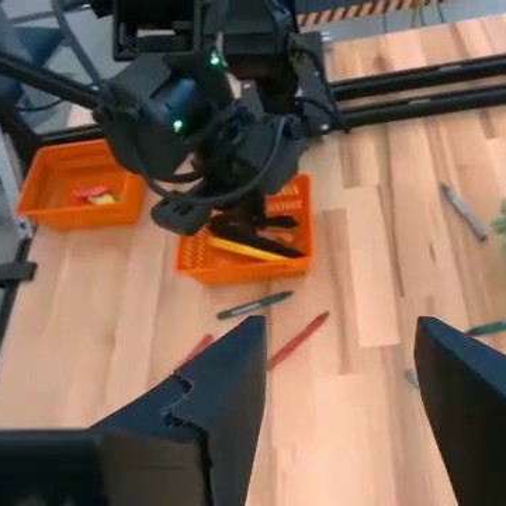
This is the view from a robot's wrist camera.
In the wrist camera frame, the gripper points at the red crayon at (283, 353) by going down.
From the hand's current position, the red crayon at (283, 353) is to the left.
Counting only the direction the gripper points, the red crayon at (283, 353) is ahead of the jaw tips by 316 mm.
